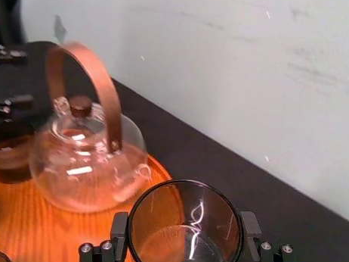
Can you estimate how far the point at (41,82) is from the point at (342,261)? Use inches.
Roughly 24.5 in.
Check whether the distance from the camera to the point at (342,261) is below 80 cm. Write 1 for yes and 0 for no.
1
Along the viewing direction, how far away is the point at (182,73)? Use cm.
Roughly 51.0 cm.
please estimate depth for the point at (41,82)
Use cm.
Roughly 64.3 cm.
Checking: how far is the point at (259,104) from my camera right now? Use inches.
Roughly 16.5 in.
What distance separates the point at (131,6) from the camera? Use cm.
Roughly 54.7 cm.
